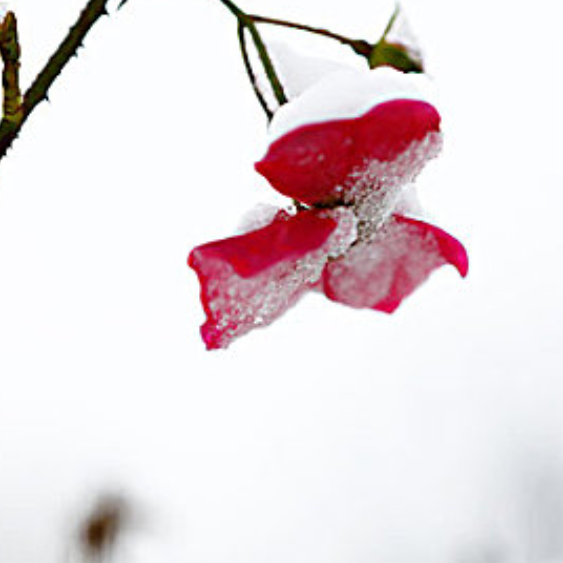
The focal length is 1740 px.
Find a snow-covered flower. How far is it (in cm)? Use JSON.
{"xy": [335, 206], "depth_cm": 29.1}
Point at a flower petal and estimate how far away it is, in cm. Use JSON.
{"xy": [353, 154], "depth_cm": 28.3}
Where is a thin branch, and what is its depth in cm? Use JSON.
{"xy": [230, 7], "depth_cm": 29.9}
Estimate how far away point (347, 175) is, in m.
0.287
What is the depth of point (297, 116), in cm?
27.7
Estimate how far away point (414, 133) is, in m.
0.284
